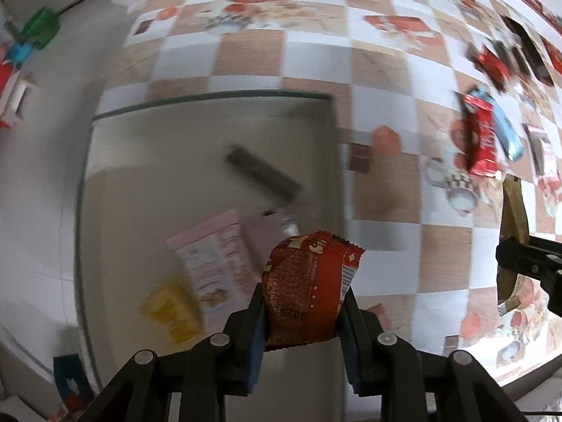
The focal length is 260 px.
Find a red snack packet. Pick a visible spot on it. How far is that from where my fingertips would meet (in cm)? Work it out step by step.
Where the fingertips would meet: pixel (302, 293), depth ≈ 13.1 cm
Red snack packet: pixel (309, 272), depth ≈ 10.4 cm
Forward = object depth − fingertip depth = 10.4 − 13.1 = -2.7 cm
Right of the fingertips ≈ 0.3 cm
Down from the fingertips ≈ -1.6 cm
Straight-line distance = √(forward² + right² + down²) = √((-2.7)² + 0.3² + (-1.6)²) = 3.2 cm
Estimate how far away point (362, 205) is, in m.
0.212
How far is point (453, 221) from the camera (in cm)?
21.7
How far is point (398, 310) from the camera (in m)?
0.209
